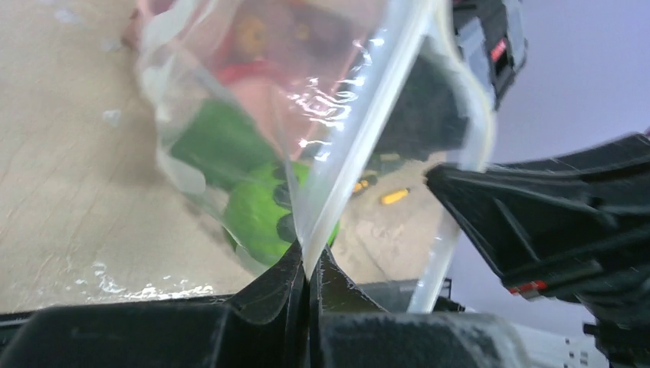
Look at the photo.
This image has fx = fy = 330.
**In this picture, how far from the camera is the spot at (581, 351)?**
Around 17.7 in.

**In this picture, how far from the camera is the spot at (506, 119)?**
Around 34.0 in.

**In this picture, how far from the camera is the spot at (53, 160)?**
Around 11.3 in.

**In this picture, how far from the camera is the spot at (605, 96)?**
Around 28.8 in.

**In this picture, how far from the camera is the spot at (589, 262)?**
Around 7.0 in.

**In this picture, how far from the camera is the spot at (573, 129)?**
Around 29.9 in.

